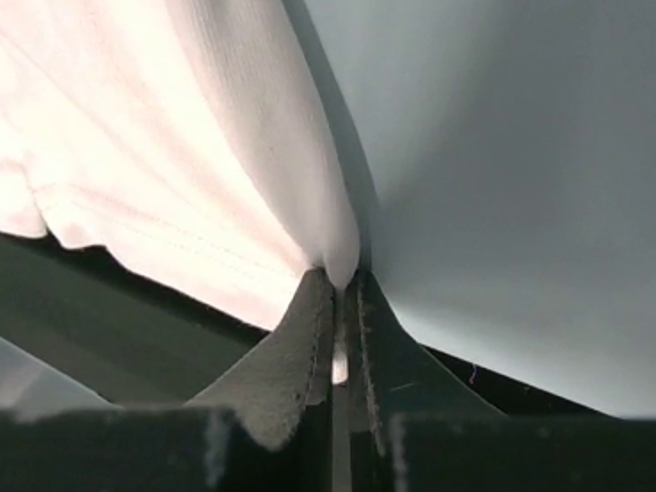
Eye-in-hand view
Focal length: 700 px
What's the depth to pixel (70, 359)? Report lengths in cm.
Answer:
32.7 centimetres or so.
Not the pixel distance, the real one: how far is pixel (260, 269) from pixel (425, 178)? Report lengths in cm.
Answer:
My estimate is 6.2 centimetres.
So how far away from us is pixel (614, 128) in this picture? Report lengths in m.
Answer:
Roughly 0.105 metres.
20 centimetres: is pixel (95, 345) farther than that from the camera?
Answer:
Yes.
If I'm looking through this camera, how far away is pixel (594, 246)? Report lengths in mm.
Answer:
Close to 122 millimetres.
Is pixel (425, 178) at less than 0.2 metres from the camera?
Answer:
Yes.
